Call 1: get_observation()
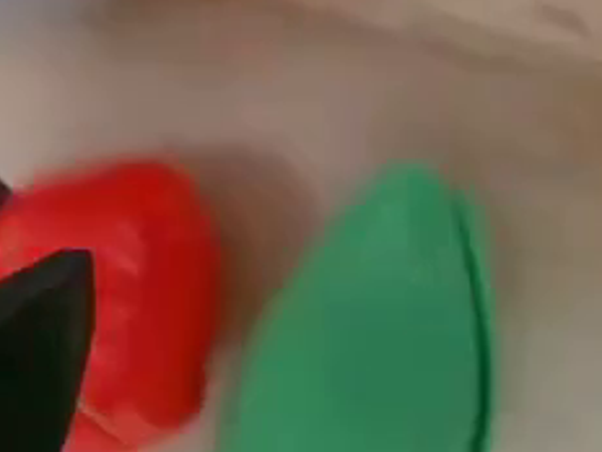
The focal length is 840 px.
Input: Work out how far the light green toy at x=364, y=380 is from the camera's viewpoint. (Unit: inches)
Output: 5 inches
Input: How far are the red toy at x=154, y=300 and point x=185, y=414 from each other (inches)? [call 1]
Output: 1 inch
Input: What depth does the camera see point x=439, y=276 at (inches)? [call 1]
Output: 5 inches
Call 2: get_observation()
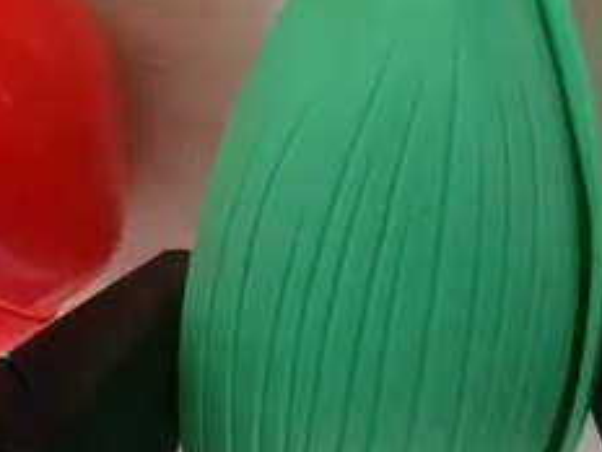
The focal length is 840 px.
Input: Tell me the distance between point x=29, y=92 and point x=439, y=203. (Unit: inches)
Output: 2 inches
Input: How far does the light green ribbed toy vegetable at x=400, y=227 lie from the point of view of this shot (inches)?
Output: 3 inches
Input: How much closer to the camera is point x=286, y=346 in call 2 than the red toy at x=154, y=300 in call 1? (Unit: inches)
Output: 3 inches
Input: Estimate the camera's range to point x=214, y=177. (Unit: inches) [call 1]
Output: 7 inches
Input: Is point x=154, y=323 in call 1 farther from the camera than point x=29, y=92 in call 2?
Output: yes
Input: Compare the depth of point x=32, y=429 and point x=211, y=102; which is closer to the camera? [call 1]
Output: point x=32, y=429
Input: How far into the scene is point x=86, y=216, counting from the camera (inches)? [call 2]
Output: 4 inches
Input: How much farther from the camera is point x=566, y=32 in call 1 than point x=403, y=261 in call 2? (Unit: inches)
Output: 3 inches
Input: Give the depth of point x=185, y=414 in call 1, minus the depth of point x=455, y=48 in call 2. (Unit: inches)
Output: 4 inches
